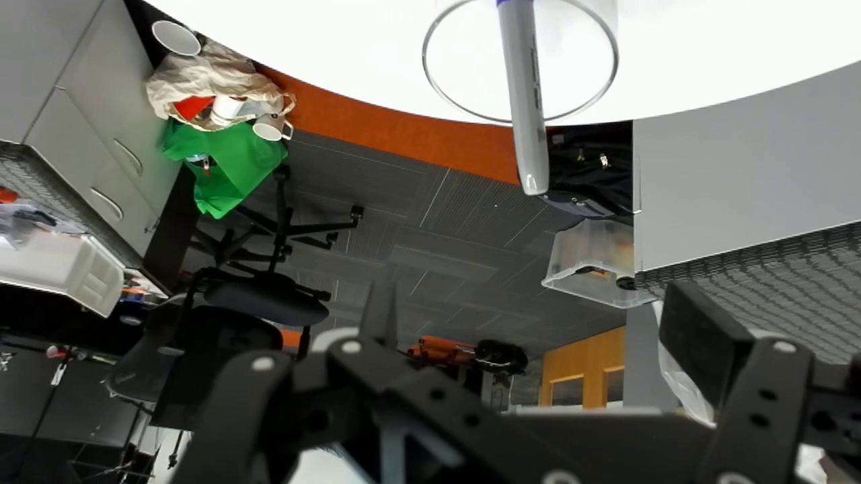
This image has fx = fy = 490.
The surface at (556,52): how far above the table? Its height is 7.5 cm.
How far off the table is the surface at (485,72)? It's 7.8 cm up.
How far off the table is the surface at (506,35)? Its height is 7.3 cm.
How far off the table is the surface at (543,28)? It's 7.2 cm up.
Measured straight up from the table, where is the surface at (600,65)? Its height is 8.1 cm.
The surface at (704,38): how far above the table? Its height is 0.0 cm.
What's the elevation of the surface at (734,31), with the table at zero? It's 0.0 cm up.
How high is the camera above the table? It's 21.5 cm up.
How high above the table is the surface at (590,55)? It's 7.9 cm up.
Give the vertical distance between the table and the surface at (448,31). Its height is 7.5 cm.
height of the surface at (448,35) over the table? It's 7.6 cm up.
